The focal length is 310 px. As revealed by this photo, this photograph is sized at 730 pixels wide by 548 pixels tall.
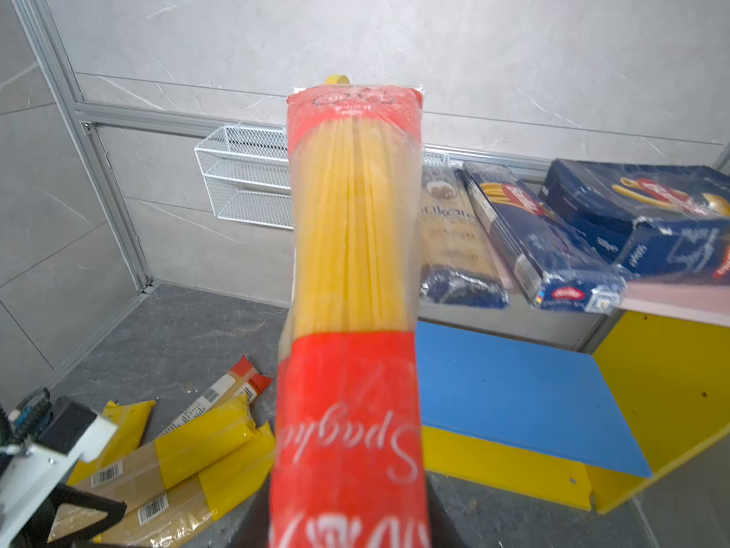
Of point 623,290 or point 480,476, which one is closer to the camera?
point 623,290

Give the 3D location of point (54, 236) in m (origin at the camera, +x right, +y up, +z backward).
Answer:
(-0.671, 0.076, -0.630)

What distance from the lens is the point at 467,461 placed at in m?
0.56

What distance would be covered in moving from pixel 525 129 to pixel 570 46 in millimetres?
113

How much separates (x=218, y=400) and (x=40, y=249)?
484 mm

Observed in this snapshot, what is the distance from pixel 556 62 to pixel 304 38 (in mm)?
399

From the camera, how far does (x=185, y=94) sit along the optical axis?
583 millimetres

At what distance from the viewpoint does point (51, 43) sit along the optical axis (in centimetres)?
55.4

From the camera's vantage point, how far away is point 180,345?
2.292 feet

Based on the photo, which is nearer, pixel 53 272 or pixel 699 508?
pixel 699 508

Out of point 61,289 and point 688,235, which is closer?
point 688,235

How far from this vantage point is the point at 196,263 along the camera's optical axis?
82.3 cm

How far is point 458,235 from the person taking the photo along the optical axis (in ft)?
1.00

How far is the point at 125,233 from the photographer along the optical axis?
0.78 metres

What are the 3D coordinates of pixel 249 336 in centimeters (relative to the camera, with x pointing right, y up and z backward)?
(-28.4, -14.3, -73.4)

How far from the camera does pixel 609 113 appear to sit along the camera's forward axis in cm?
50.9

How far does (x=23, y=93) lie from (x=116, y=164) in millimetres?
179
